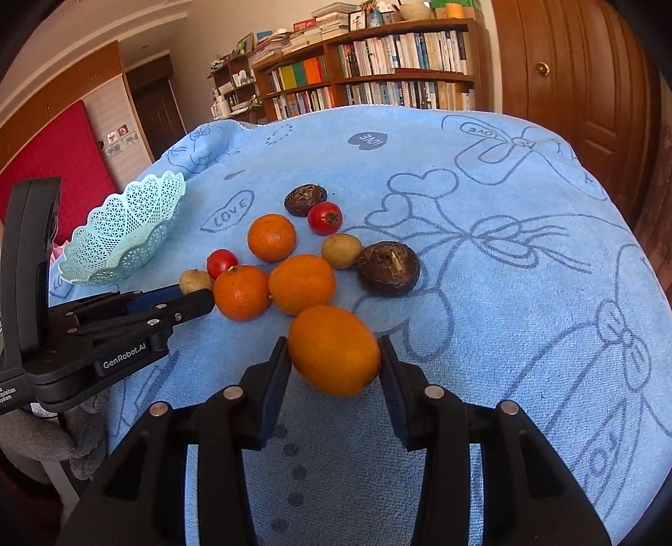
farther of the basket seen at (124, 232) and the small tan fruit seen at (194, 279) = The basket
the dark brown round fruit seen at (388, 266) span across = 3.9 centimetres
